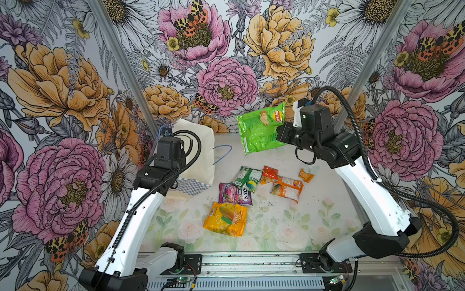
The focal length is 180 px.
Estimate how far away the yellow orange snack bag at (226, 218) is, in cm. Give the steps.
True size ≈ 17.5 cm
Endpoints: (208, 213), (245, 222)
Size in the image = √((245 − 208)² + (222 − 213)²) = 38 px
Distance = focal length × true size / size in the image = 180 × 17.5 / 38 = 82.9 cm
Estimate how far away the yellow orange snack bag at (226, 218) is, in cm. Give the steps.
True size ≈ 14.0 cm
Endpoints: (222, 233), (230, 202)
Size in the image = √((230 − 222)² + (233 − 202)²) = 32 px
Distance = focal length × true size / size in the image = 180 × 14.0 / 32 = 78.8 cm
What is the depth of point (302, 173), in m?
1.024
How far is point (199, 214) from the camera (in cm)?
89.0
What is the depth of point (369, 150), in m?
0.945
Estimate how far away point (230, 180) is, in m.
1.008
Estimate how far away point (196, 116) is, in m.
1.153
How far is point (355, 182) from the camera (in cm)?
42.8
